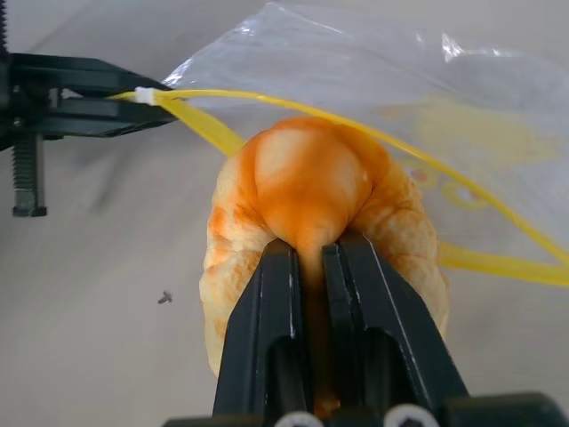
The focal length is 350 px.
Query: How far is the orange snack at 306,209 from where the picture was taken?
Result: About 8.2 centimetres
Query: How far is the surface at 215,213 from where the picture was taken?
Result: About 10.4 centimetres
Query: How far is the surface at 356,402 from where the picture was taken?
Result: About 6.2 centimetres
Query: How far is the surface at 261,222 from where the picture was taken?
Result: About 9.2 centimetres
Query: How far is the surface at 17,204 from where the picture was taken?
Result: About 16.6 centimetres
